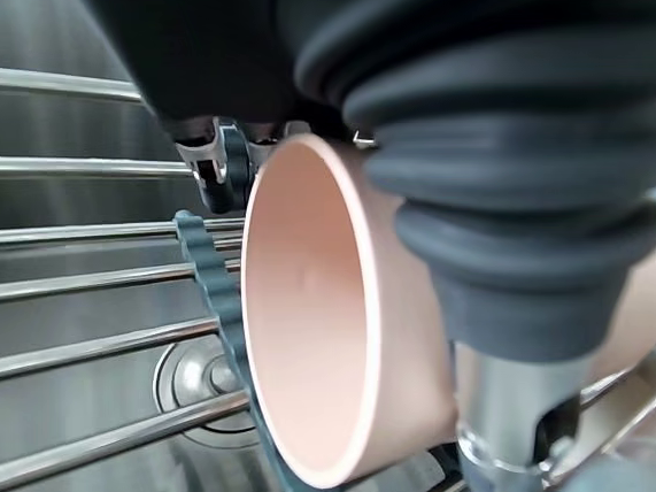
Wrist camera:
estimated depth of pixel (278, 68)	7.6 centimeters.
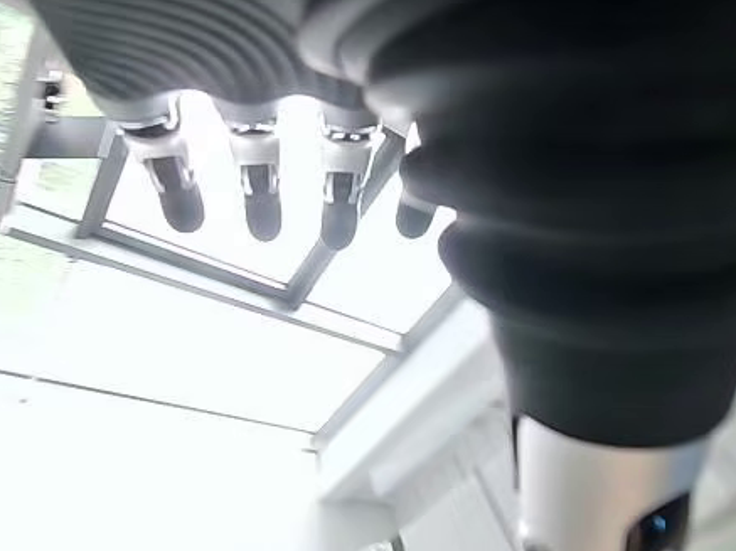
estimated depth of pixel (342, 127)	13.5 centimeters.
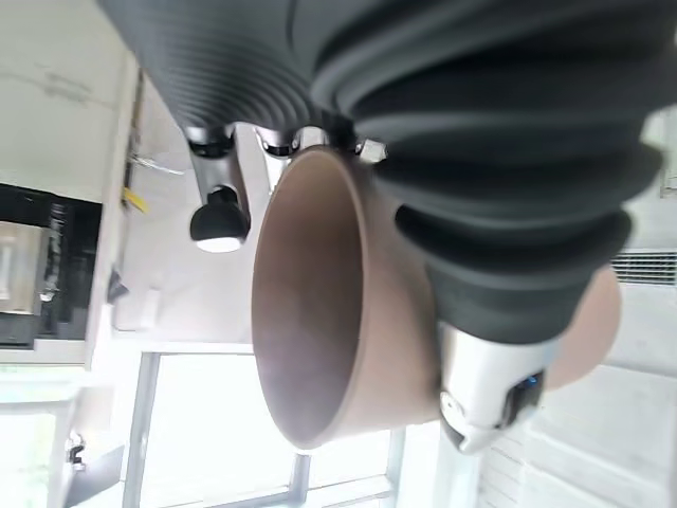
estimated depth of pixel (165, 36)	5.9 centimeters.
